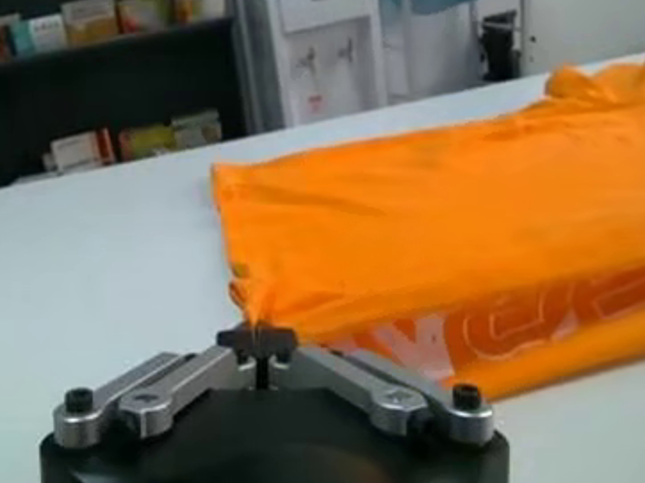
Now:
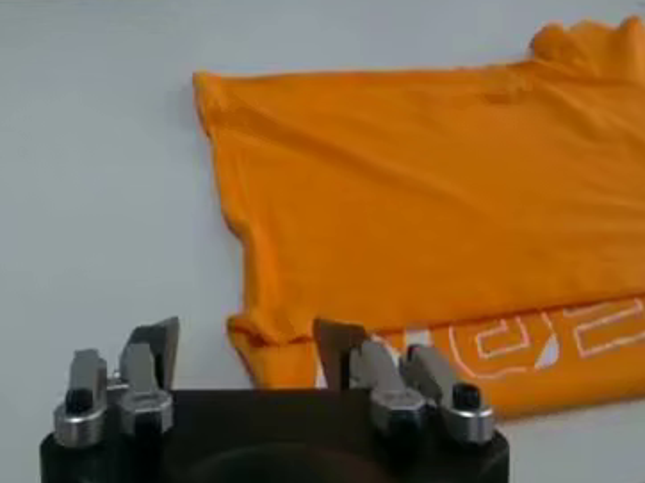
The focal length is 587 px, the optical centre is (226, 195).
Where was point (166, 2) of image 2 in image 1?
[233, 151]
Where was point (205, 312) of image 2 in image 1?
out of view
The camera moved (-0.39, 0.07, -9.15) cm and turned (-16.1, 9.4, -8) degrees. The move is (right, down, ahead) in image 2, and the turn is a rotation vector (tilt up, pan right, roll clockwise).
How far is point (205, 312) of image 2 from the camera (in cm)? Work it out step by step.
In image 1: out of view, so can't triangulate
Depth ≈ 30.6 cm
